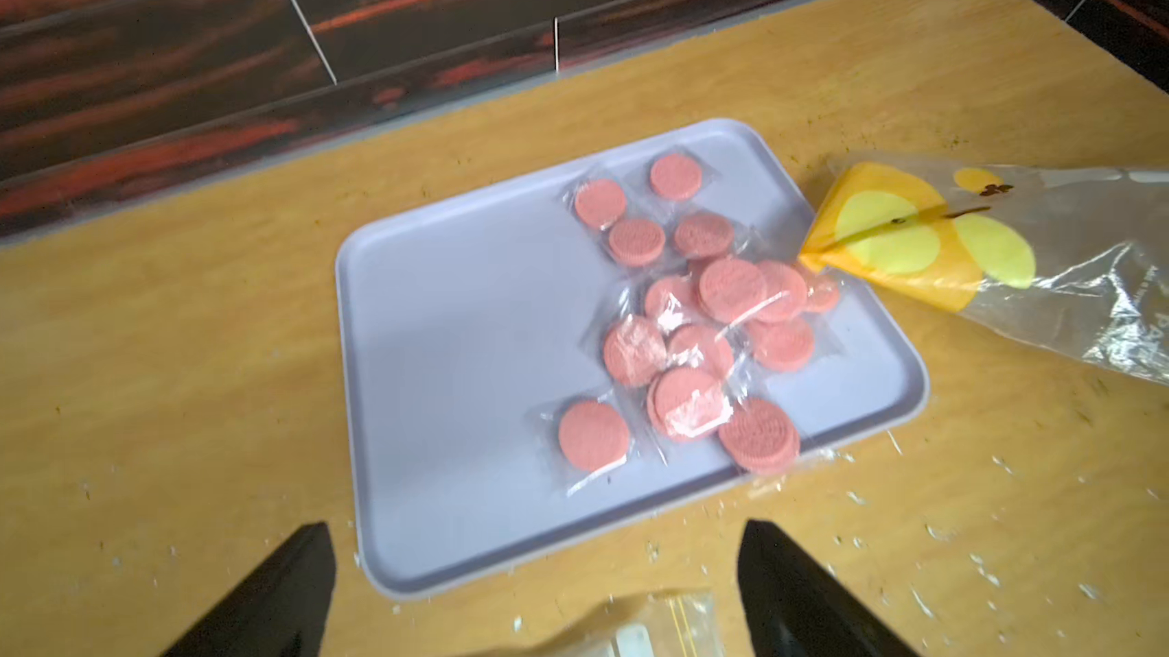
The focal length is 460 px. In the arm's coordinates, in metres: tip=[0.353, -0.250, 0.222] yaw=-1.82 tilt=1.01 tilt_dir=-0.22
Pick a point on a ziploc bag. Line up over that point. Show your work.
Ziploc bag: pixel (1034, 250)
Where the gripper would land: (546, 571)
Offset right in the image ≈ 0.300 m
Offset up in the image ≈ 0.153 m
Image right, in the arm's axes = (cos(yaw), sin(yaw)) = (cos(-1.82), sin(-1.82)) = (-0.247, -0.969)
Image up, in the arm's axes = (-sin(yaw), cos(yaw)) = (0.969, -0.247)
Move = offset right * image right + offset up * image up = 0.300 * (-0.247, -0.969) + 0.153 * (0.969, -0.247) = (0.074, -0.328) m
Goal = tip + move = (0.353, -0.250) + (0.074, -0.328) = (0.427, -0.578) m
Length of the move = sqrt(0.074^2 + (-0.328)^2) = 0.336 m
Lined up to begin with (within 0.02 m)? 0.336 >= 0.02, so no
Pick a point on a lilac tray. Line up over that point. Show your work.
Lilac tray: pixel (471, 282)
Where the gripper would land: (546, 571)
Offset right in the image ≈ -0.054 m
Offset up in the image ≈ 0.189 m
Image right, in the arm's axes = (cos(yaw), sin(yaw)) = (cos(-1.82), sin(-1.82)) = (-0.247, -0.969)
Image up, in the arm's axes = (-sin(yaw), cos(yaw)) = (0.969, -0.247)
Move = offset right * image right + offset up * image up = -0.054 * (-0.247, -0.969) + 0.189 * (0.969, -0.247) = (0.196, 0.006) m
Goal = tip + move = (0.353, -0.250) + (0.196, 0.006) = (0.549, -0.244) m
Length of the move = sqrt(0.196^2 + 0.006^2) = 0.196 m
Lined up to begin with (within 0.02 m)? 0.196 >= 0.02, so no
